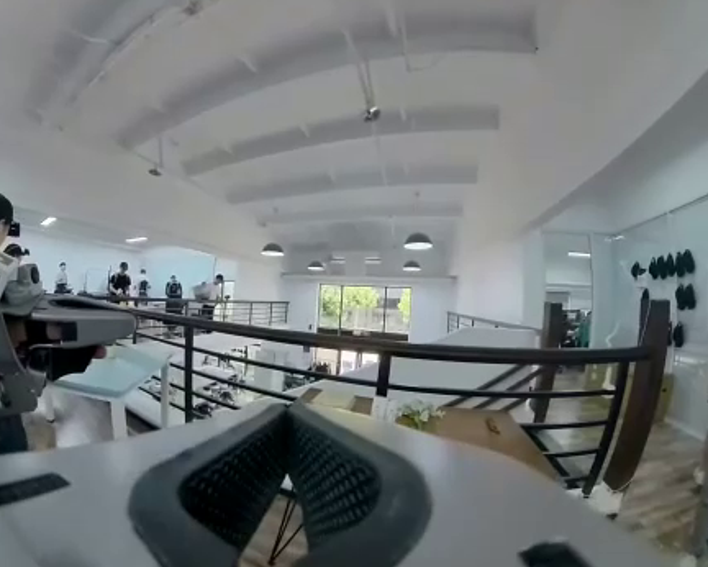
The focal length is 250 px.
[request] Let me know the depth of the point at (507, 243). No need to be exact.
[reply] 378 centimeters
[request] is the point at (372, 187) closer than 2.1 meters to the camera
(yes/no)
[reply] no
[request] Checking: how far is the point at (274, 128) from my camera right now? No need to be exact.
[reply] 325 centimeters
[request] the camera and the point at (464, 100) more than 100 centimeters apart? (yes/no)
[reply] yes
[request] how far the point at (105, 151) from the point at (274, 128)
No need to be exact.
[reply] 285 centimeters
